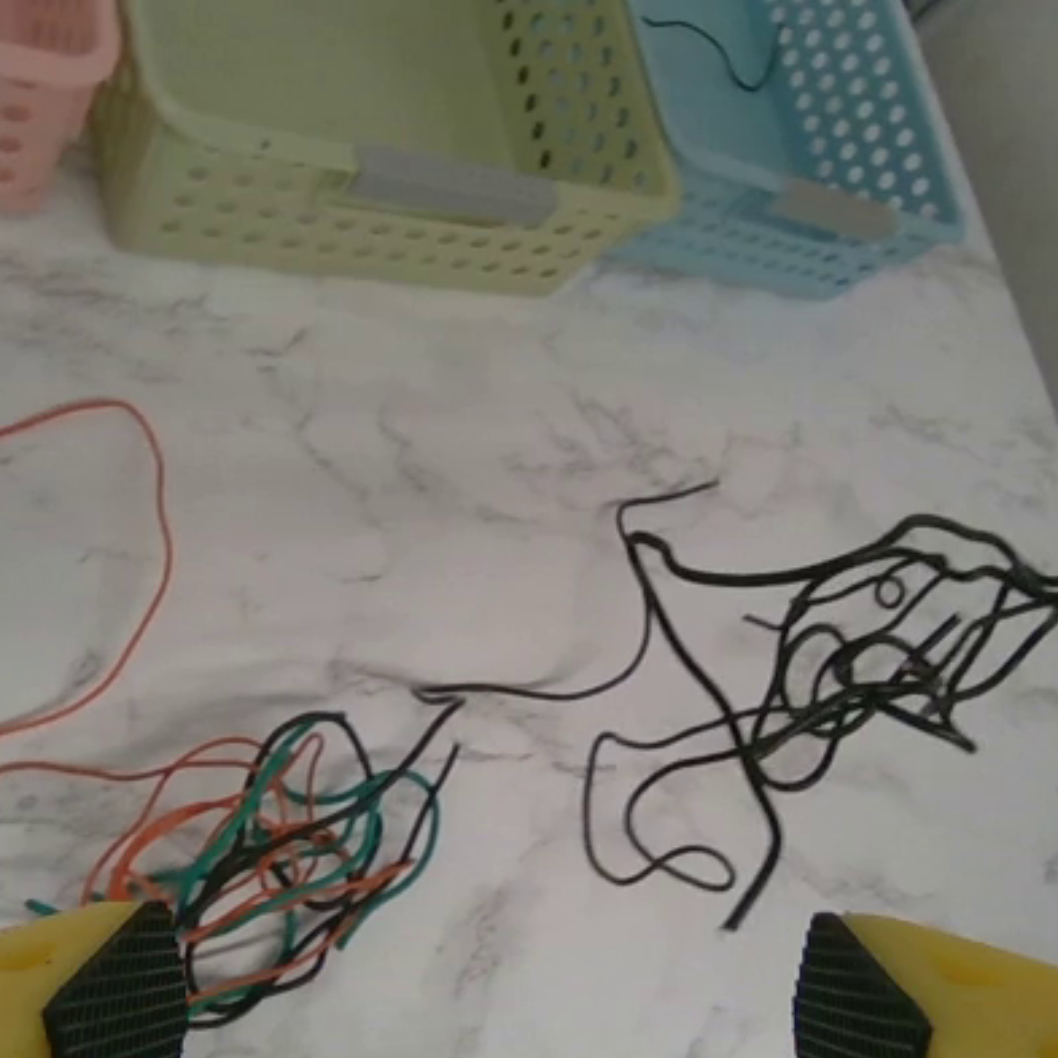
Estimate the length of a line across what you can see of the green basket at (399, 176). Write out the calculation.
Actual span ~ 21.3 cm
Opposite edges: (98, 144), (663, 144)
Span in pixels = 663 - 98 = 565 px
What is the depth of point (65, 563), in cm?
33.0
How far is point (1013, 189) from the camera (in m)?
0.77
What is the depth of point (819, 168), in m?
0.59
